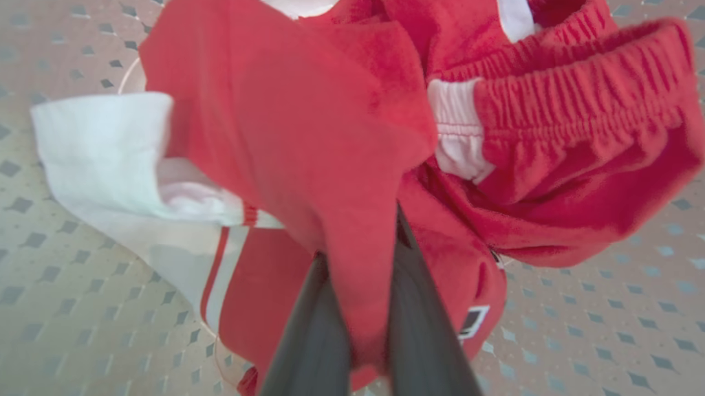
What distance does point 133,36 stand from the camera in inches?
5.37

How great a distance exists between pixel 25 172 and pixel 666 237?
26.2 cm

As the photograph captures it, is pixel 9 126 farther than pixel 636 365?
No

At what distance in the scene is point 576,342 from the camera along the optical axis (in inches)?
5.92

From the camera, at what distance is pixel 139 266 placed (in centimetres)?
15.4

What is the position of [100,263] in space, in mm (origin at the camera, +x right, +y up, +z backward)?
(-96, -25, -135)

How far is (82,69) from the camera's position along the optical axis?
0.127 m

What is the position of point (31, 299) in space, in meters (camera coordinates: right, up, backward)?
(-0.097, -0.031, -0.106)

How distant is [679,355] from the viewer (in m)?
0.123

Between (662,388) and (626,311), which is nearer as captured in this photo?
(662,388)

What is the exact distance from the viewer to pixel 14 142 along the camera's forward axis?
0.107 m

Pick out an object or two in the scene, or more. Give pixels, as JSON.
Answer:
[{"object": "elastic waistband", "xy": [576, 88]}]

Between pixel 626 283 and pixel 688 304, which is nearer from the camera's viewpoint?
pixel 688 304

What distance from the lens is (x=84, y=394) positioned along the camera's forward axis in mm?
113

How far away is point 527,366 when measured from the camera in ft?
0.511

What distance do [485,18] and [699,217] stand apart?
134 mm

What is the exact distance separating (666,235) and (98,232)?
25.3 cm

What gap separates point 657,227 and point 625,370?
0.238 ft
